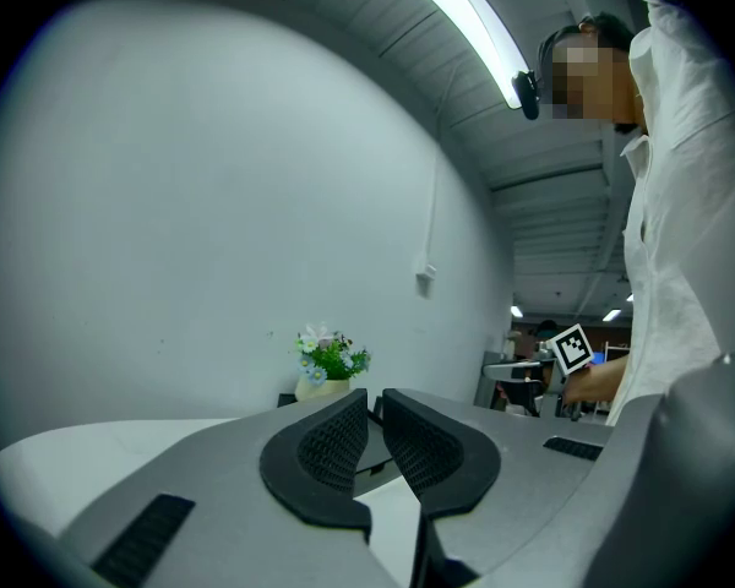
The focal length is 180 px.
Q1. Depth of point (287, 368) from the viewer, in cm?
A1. It's roughly 43.5 centimetres from the lens.

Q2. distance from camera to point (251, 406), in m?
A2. Close to 0.369 metres.

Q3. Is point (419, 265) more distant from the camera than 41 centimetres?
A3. yes

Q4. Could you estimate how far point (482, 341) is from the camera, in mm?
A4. I'd estimate 1296 millimetres.

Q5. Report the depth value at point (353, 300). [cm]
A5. About 56.6 centimetres from the camera.

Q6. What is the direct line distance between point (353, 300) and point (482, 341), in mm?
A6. 1242 millimetres

